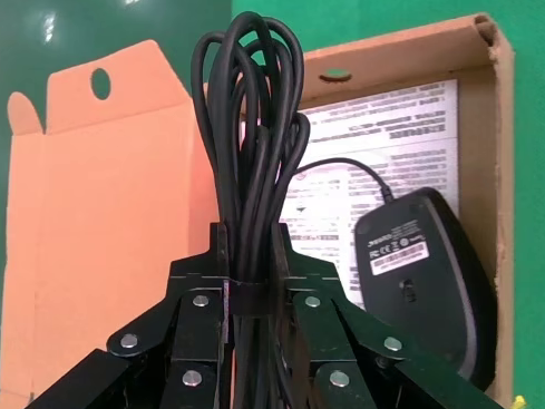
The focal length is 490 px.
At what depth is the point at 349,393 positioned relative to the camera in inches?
3.51

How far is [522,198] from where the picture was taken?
23.6 centimetres

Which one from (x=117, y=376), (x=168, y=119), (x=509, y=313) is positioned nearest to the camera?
(x=117, y=376)

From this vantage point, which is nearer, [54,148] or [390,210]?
[390,210]

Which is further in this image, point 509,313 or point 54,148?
point 54,148

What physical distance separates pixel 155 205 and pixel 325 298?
0.770 ft

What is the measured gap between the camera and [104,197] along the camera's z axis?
1.207 ft

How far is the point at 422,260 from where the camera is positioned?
9.07 inches

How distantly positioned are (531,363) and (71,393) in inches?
8.38

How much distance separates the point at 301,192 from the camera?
0.977 feet

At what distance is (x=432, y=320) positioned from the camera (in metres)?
0.224

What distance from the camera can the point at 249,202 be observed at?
6.06 inches

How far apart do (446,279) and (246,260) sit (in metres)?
0.109

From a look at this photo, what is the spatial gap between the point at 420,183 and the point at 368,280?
57 mm

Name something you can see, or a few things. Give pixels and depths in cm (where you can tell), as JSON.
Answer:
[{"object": "printed sheet", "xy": [389, 137], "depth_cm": 27.0}, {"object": "cable", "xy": [250, 148]}, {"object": "mouse", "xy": [426, 281], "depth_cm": 22.8}]

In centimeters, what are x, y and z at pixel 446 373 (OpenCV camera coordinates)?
(3.5, 3.5, 10.1)

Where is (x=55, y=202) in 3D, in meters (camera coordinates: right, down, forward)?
(-0.187, -0.002, 0.400)

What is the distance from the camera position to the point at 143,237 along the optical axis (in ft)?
1.116
